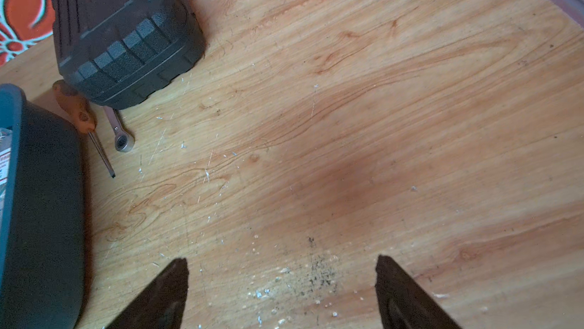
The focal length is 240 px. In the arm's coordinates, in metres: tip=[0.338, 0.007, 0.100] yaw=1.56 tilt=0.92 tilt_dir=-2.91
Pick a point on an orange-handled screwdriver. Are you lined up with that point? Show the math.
Orange-handled screwdriver: pixel (75, 110)
Spot straight below the gripper: (320, 262)
Error right in the picture ≈ -0.275 m
Error up in the picture ≈ 0.144 m
Picture right, in the arm's axes = (cos(yaw), sin(yaw)) = (cos(1.56), sin(1.56)) = (0.011, 1.000)
Picture up, in the arm's axes = (-sin(yaw), cos(yaw)) = (-1.000, 0.011)
Move = error right * picture right + error up * picture up = -0.275 * (0.011, 1.000) + 0.144 * (-1.000, 0.011) = (-0.147, -0.273) m
New position = tip + move = (0.338, 0.007) + (-0.147, -0.273) = (0.191, -0.266) m
Length of the move = sqrt((-0.147)^2 + (-0.273)^2) = 0.310 m
Lined up (within 0.02 m)? 0.310 >= 0.02, so no
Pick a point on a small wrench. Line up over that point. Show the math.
Small wrench: pixel (120, 133)
Spot straight below the gripper: (320, 262)
Error right in the picture ≈ -0.210 m
Error up in the picture ≈ 0.115 m
Picture right, in the arm's axes = (cos(yaw), sin(yaw)) = (cos(1.56), sin(1.56)) = (0.011, 1.000)
Picture up, in the arm's axes = (-sin(yaw), cos(yaw)) = (-1.000, 0.011)
Move = error right * picture right + error up * picture up = -0.210 * (0.011, 1.000) + 0.115 * (-1.000, 0.011) = (-0.117, -0.209) m
New position = tip + move = (0.338, 0.007) + (-0.117, -0.209) = (0.221, -0.202) m
Length of the move = sqrt((-0.117)^2 + (-0.209)^2) = 0.240 m
Lined up to begin with (within 0.02 m)? 0.240 >= 0.02, so no
